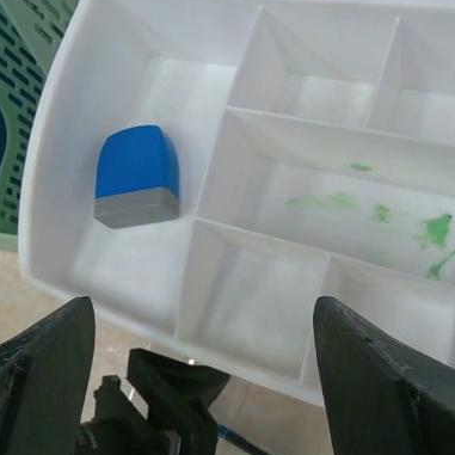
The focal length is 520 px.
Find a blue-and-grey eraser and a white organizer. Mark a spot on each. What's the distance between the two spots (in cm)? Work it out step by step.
Blue-and-grey eraser: at (137, 161), depth ~ 27.9 cm
White organizer: at (331, 191), depth ~ 25.8 cm
Offset in the image plane ~ 10.1 cm
Depth offset = 27.9 - 25.8 = 2.1 cm
Distance = sqrt(offset in the image plane**2 + depth offset**2) = sqrt(10.1**2 + 2.1**2) = 10.3 cm
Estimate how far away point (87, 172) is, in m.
0.291
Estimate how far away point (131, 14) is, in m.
0.282
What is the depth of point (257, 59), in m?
0.246
